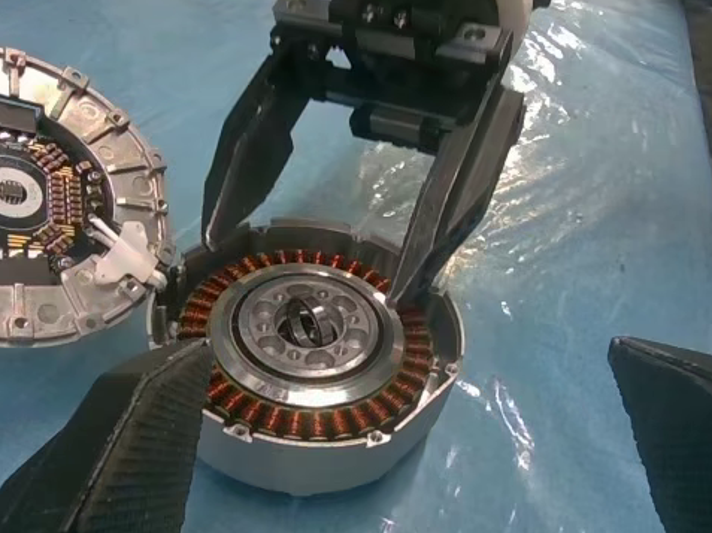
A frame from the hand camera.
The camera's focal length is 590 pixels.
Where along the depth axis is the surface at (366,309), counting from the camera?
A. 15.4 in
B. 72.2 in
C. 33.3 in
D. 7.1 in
D.
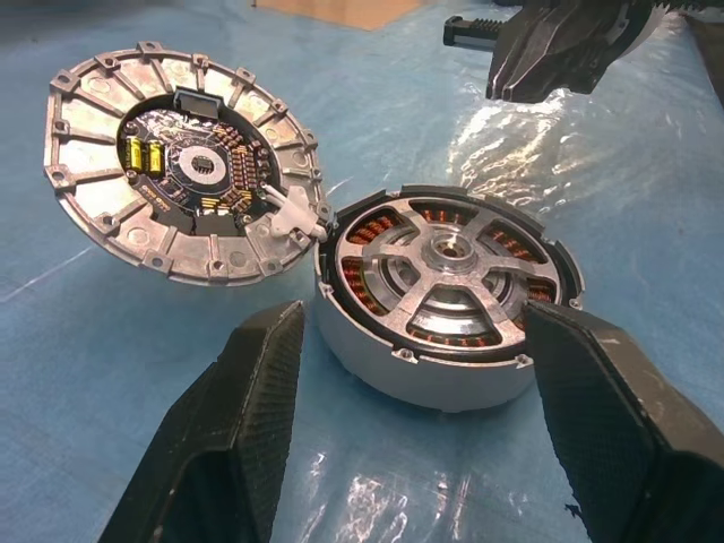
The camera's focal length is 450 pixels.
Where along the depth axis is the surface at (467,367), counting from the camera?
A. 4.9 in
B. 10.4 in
A.
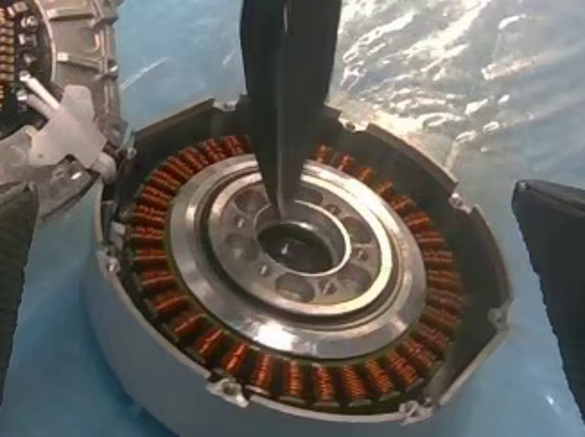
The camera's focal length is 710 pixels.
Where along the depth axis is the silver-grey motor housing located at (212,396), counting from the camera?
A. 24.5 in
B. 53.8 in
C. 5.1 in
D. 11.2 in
C.
